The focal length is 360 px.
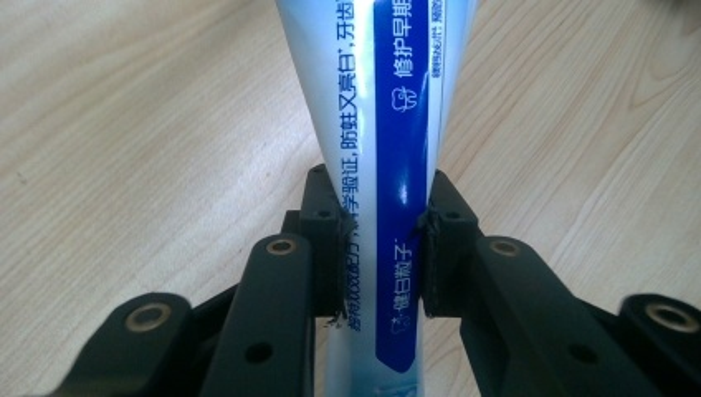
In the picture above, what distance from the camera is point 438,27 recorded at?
0.248 feet

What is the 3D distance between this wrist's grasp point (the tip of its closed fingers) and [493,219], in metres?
0.11

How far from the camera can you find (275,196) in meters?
0.18

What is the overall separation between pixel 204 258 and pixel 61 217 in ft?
0.22

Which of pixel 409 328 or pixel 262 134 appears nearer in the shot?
pixel 409 328

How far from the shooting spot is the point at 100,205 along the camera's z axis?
16.8 centimetres

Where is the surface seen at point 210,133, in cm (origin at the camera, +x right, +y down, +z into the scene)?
(-7.0, -3.3, 18.1)

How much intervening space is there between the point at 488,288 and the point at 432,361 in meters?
0.13

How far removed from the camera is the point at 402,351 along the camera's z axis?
0.09 metres

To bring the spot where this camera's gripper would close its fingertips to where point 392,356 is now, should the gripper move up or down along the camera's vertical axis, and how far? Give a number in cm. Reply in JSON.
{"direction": "down", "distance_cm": 3.4}

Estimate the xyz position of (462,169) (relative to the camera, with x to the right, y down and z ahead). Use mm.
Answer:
(62, -15, 196)

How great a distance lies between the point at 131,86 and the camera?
180 mm

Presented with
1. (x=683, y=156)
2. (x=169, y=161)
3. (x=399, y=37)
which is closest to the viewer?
(x=399, y=37)

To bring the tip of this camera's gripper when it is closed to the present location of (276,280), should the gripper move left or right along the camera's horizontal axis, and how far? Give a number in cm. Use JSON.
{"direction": "left", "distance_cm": 2.4}

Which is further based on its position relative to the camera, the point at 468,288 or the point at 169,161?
the point at 169,161

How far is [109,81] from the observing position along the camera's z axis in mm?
178

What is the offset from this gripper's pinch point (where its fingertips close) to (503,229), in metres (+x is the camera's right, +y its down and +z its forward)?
(0.073, 0.010, 0.081)

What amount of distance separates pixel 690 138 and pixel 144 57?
32.2cm

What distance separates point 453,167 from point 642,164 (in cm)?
12.0

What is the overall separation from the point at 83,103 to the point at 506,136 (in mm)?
223

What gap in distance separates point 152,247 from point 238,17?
0.421 ft

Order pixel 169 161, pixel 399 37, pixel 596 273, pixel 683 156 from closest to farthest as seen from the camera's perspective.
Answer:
1. pixel 399 37
2. pixel 169 161
3. pixel 596 273
4. pixel 683 156

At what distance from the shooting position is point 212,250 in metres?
0.17

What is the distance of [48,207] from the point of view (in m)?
0.17

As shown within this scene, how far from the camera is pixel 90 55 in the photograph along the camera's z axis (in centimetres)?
17.9

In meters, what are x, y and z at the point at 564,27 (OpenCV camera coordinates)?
(0.135, -0.107, 0.222)

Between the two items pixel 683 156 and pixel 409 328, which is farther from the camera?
pixel 683 156
